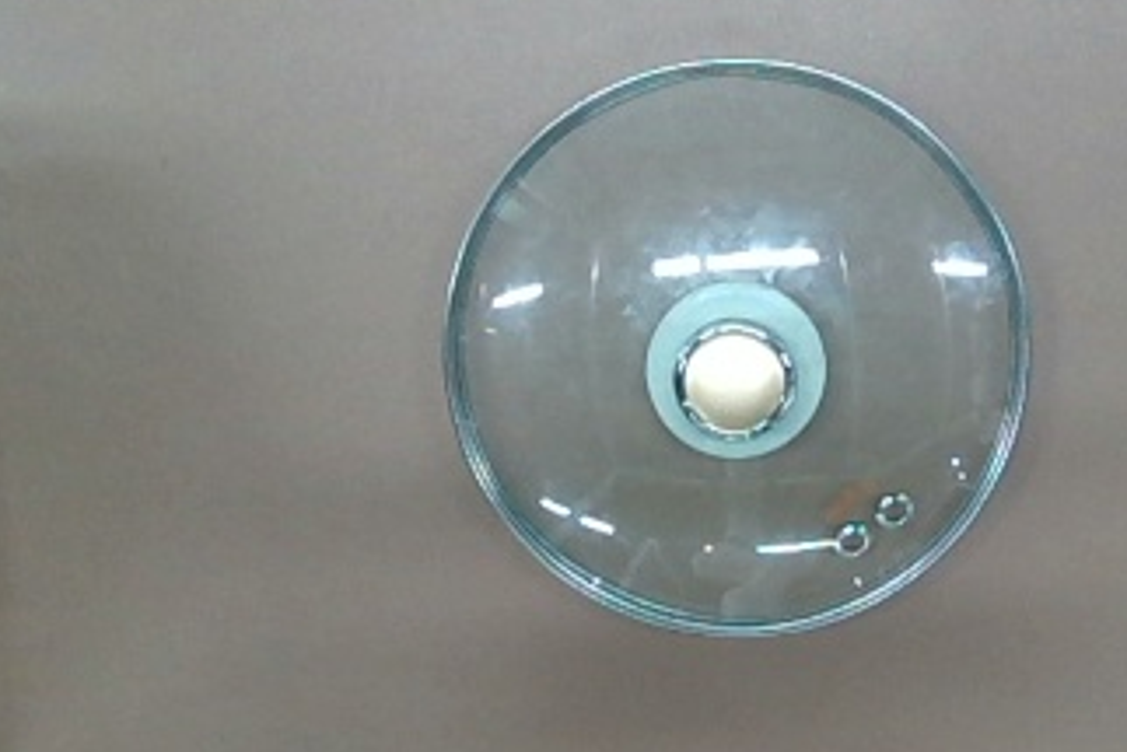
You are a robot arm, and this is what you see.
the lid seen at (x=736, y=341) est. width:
238 millimeters.
